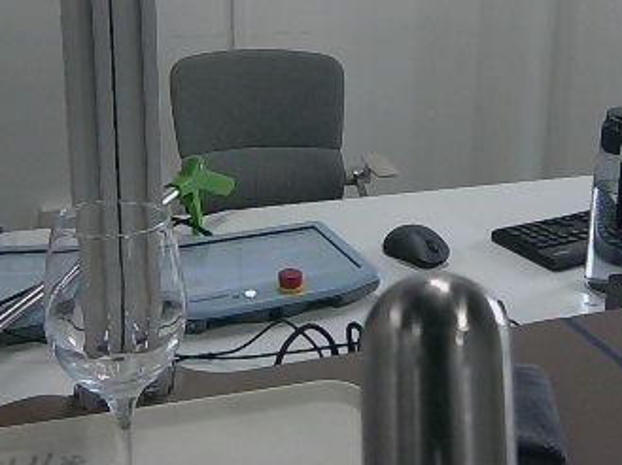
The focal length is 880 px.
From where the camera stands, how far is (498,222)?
1.38 metres

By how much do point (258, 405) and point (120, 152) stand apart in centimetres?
21.5

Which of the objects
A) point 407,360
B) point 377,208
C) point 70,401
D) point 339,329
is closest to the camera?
point 407,360

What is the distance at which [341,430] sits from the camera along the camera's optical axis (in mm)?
650

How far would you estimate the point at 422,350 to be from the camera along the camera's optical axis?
4.36 inches

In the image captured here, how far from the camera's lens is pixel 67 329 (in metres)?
0.49

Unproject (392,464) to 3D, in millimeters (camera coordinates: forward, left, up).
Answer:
(111, -10, -28)

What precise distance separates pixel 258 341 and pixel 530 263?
1.442 feet

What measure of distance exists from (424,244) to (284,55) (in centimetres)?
108.8

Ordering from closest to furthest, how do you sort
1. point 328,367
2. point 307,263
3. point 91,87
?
point 91,87 < point 328,367 < point 307,263

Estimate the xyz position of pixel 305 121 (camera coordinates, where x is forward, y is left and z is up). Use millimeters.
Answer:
(2217, 15, 280)

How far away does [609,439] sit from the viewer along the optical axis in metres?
0.64

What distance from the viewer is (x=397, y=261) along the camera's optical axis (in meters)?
1.22

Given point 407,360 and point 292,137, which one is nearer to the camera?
point 407,360

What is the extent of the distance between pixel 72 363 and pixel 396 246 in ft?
2.60

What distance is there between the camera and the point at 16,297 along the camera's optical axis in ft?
3.41

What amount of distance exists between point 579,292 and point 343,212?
0.43 m

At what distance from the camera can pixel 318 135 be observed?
2229mm

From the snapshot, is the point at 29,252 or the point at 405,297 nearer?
the point at 405,297

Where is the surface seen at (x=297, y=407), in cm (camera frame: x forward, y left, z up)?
(68.0, 0.9, -13.1)

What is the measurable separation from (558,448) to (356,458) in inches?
5.52

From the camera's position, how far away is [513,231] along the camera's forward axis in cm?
128.8

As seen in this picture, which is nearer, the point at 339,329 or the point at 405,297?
the point at 405,297
